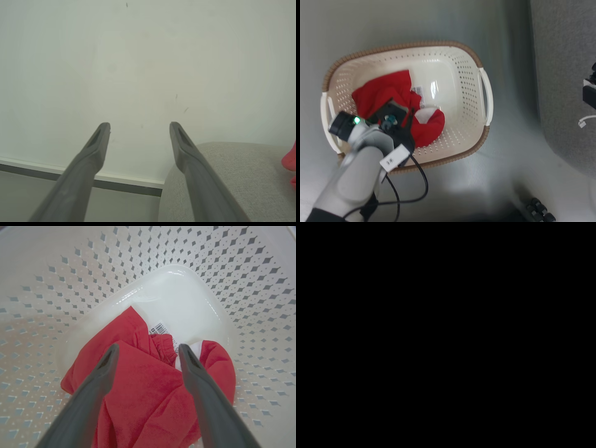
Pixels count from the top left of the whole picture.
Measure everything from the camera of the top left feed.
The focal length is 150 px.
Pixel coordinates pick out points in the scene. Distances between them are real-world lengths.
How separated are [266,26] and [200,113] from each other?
0.247m

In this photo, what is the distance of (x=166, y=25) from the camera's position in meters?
0.370

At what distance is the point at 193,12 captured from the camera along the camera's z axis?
35.7 centimetres

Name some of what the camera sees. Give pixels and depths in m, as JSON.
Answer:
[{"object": "dark baseboard", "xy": [40, 172], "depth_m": 0.543}, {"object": "seat", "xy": [240, 172], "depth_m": 0.211}]

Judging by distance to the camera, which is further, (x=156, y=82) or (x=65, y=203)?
(x=156, y=82)

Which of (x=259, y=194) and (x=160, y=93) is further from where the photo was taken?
(x=160, y=93)

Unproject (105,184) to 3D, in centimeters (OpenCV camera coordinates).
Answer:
(-15.7, 27.2, 53.2)

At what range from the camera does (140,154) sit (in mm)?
484

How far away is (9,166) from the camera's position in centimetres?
54.9

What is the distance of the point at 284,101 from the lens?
1.302 ft

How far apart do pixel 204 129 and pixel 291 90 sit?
239 millimetres

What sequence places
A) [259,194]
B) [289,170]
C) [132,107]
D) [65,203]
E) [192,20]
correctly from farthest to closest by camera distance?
1. [132,107]
2. [192,20]
3. [289,170]
4. [259,194]
5. [65,203]

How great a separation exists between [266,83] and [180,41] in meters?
0.245

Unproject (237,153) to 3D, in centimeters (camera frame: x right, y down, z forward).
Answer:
(15.8, 7.4, 25.9)

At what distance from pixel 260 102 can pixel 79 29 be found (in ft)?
1.670

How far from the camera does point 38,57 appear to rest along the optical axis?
41.8cm

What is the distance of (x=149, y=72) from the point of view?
1.331ft

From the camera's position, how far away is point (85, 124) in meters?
0.467
